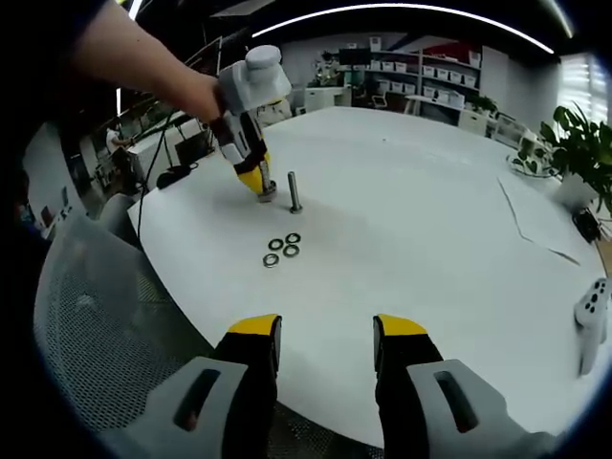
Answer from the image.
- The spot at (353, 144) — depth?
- 19.4 in.
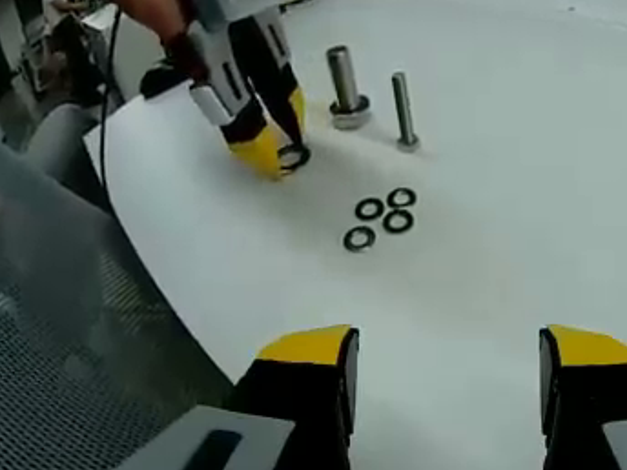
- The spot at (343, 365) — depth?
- 3.8 in.
